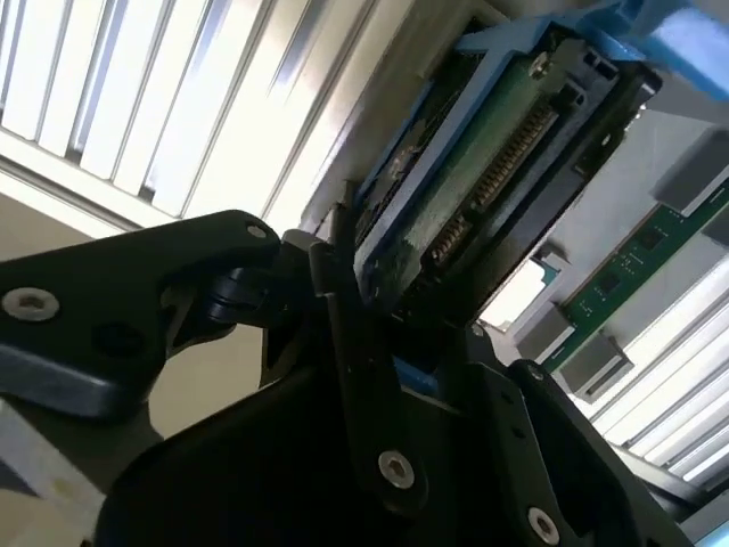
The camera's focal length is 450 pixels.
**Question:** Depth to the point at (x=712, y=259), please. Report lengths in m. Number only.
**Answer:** 0.244

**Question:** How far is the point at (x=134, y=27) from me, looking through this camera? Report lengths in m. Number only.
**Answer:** 0.208

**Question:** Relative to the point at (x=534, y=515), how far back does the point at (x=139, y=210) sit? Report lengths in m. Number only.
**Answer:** 0.184

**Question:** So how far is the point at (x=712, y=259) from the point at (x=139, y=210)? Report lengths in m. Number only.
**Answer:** 0.317

